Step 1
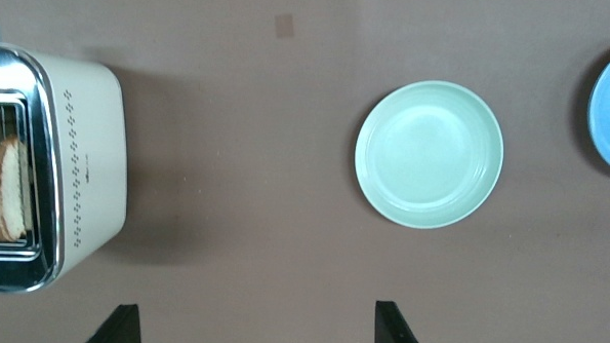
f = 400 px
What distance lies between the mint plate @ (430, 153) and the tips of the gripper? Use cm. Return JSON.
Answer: {"result_cm": 44.3}
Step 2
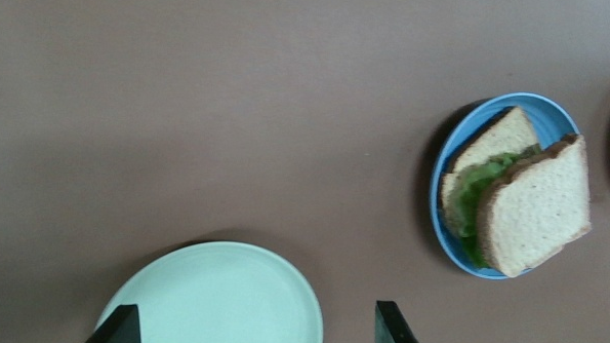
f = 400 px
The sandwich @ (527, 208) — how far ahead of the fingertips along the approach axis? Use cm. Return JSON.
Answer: {"result_cm": 23.0}
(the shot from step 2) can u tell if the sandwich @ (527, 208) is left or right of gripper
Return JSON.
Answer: {"result": "right"}
